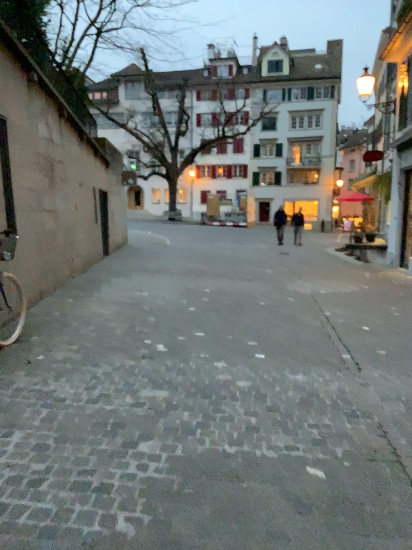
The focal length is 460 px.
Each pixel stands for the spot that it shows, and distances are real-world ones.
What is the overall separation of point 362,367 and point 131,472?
258 cm

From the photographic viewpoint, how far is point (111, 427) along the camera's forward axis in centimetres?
282

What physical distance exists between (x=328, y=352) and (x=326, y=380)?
79 centimetres

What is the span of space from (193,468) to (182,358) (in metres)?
1.81

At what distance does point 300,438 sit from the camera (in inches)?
110

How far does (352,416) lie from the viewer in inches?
124

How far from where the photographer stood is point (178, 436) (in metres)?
2.76

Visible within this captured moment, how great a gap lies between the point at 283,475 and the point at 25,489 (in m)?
1.28

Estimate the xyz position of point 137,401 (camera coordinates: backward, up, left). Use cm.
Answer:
(-322, -93, 48)

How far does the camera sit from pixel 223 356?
4328 mm

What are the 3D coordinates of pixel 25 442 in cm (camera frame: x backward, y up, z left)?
(-261, -99, 102)

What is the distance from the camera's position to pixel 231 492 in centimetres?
224

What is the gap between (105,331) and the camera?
500cm

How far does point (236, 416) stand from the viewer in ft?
10.1

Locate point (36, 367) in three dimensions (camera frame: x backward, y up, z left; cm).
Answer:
(-381, -82, 140)

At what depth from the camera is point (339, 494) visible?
2.25 meters
